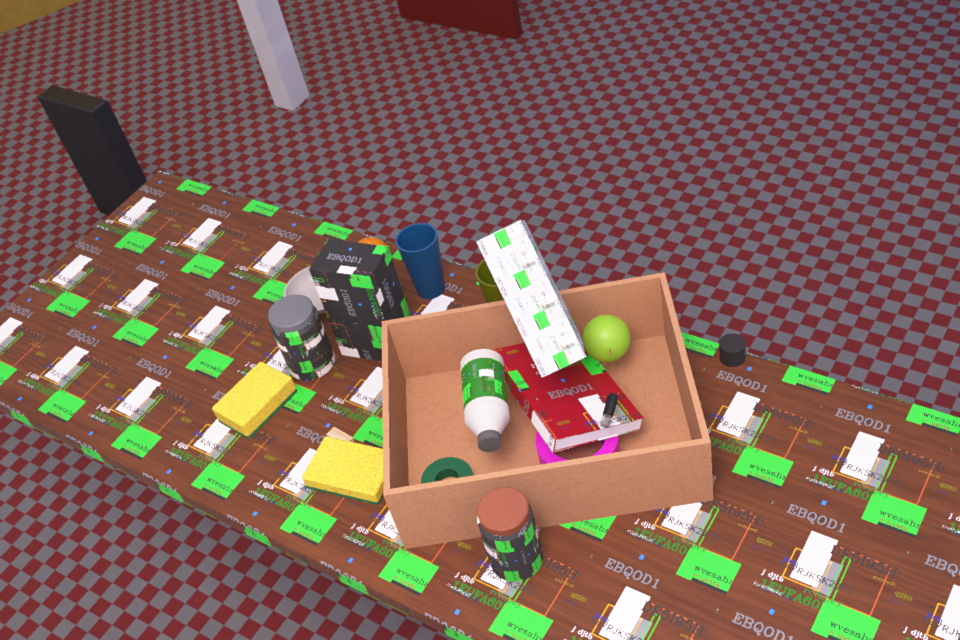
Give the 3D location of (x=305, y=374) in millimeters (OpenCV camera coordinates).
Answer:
(-260, 81, 1677)

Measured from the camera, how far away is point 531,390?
1.48 meters

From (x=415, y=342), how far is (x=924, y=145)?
188.0cm

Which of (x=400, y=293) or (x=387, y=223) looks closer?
(x=400, y=293)

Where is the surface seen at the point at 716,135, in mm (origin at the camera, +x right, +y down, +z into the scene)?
(652, -509, 3103)

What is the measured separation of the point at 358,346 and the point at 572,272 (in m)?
1.22

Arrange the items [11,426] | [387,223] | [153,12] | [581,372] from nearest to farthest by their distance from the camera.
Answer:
1. [581,372]
2. [11,426]
3. [387,223]
4. [153,12]

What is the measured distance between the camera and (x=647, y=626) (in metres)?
1.32

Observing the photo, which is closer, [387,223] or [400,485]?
[400,485]

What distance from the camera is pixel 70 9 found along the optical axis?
4.30m

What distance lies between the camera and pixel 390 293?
1623 mm

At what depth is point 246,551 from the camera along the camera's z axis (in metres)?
2.41

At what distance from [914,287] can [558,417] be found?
147.8 cm

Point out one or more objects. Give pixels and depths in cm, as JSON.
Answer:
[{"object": "cylinder", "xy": [732, 350], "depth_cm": 154.9}, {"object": "plug", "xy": [609, 410], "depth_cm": 143.0}]

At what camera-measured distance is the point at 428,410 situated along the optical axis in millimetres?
1609

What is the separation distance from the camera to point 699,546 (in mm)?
1385

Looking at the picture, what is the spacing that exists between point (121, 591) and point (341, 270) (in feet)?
3.89

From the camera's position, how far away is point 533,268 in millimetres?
1325
